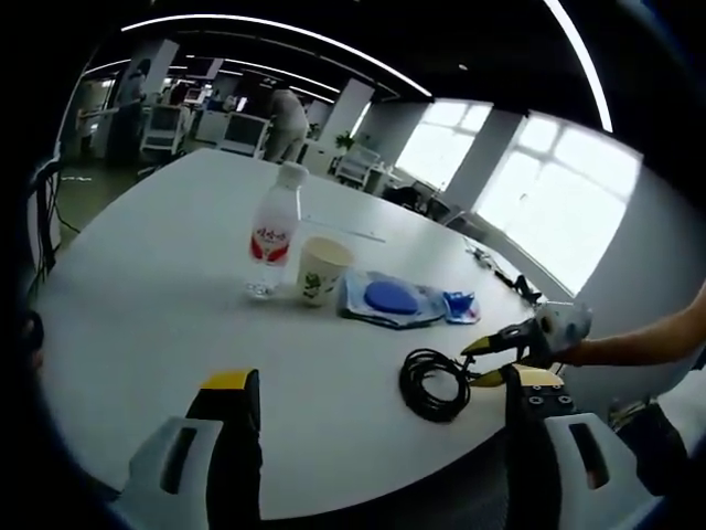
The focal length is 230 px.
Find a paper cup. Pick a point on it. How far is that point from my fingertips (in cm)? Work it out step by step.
Where the fingertips would meet: pixel (371, 362), depth ≈ 12.4 cm
Paper cup: pixel (322, 269), depth ≈ 29.1 cm
Forward = object depth - fingertip depth = 29.1 - 12.4 = 16.7 cm
Right of the fingertips ≈ -6.5 cm
Down from the fingertips ≈ -5.4 cm
Straight-line distance = √(forward² + right² + down²) = √(16.7² + (-6.5)² + (-5.4)²) = 18.7 cm
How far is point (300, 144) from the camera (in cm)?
235.7
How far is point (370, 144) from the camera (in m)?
5.092
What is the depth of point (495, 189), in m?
2.553
